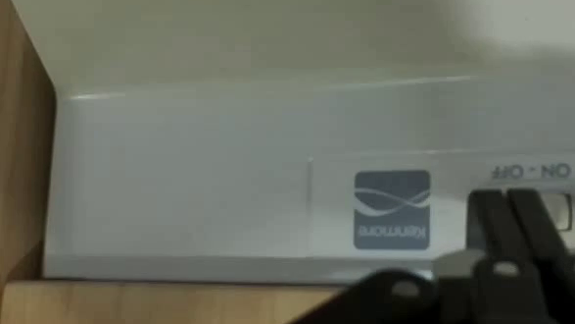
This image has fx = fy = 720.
Measure the straight-line distance from the kenmore badge at (390, 210) to the point at (303, 169).

About 3.2 centimetres.

Report the depth value at the point at (238, 22).

About 21.4 centimetres.

Report the depth difference of the range hood at (189, 210) with respect to the point at (552, 24).

About 5.5 centimetres.

Can you tell how far the point at (80, 286) is from the camera?

About 24.4 centimetres.

Quick one: depth of the kenmore badge at (390, 210)?

About 21.2 centimetres.

